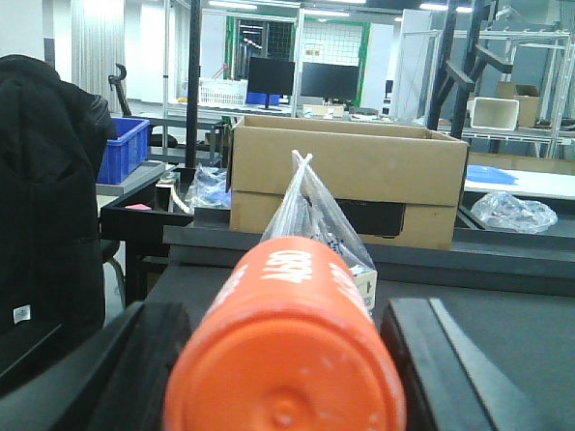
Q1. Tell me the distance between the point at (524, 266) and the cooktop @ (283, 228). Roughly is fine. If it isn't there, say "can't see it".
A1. can't see it

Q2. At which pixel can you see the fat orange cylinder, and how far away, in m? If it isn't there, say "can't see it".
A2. (289, 357), 0.08 m

